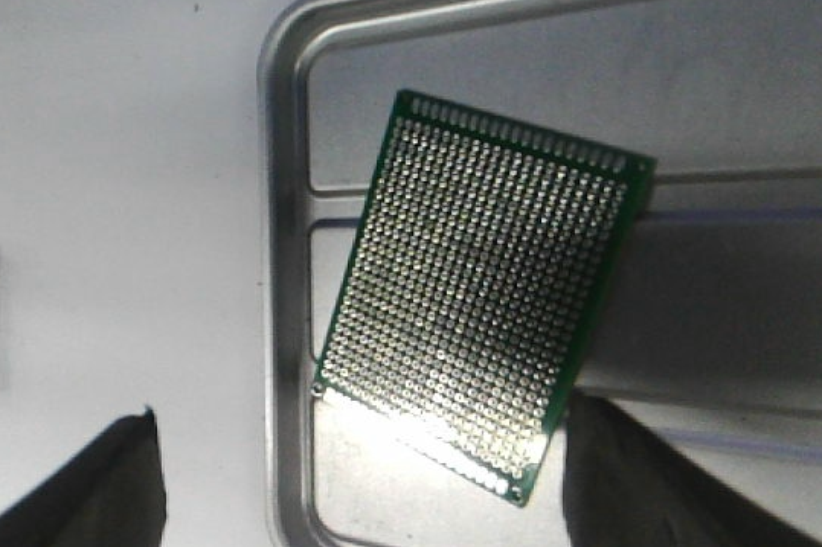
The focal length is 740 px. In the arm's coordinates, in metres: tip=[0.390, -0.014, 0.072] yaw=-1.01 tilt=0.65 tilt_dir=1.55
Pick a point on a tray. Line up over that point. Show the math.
Tray: pixel (682, 43)
Spot straight below the gripper: (506, 391)
Gap right in the picture ≈ 0.037 m
Gap up in the picture ≈ 0.072 m
Picture right, in the arm's axes = (cos(yaw), sin(yaw)) = (cos(-1.01), sin(-1.01)) = (0.532, -0.847)
Picture up, in the arm's axes = (-sin(yaw), cos(yaw)) = (0.847, 0.532)
Move = gap right × picture right + gap up × picture up = 0.037 × (0.532, -0.847) + 0.072 × (0.847, 0.532) = (0.081, 0.007) m
Target = tip + move = (0.390, -0.014) + (0.081, 0.007) = (0.471, -0.007) m
Distance to move = √(0.081² + 0.007²) = 0.081 m
Lined up already (within 0.02 m)? 0.081 ≥ 0.02, so no
